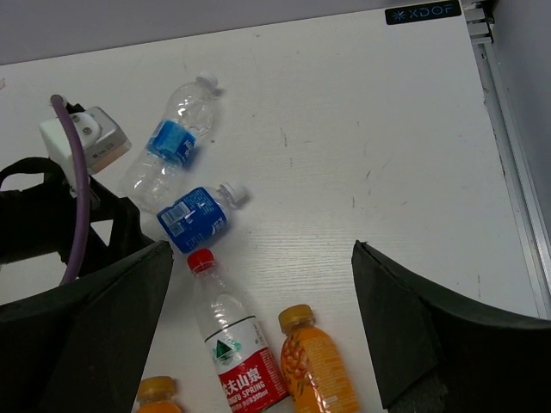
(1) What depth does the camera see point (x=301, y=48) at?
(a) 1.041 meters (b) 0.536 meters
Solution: (b) 0.536 meters
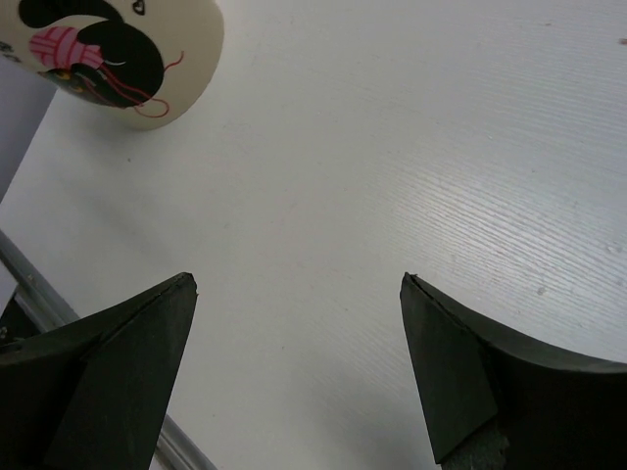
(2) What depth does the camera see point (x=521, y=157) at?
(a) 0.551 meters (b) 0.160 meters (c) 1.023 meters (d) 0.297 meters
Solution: (d) 0.297 meters
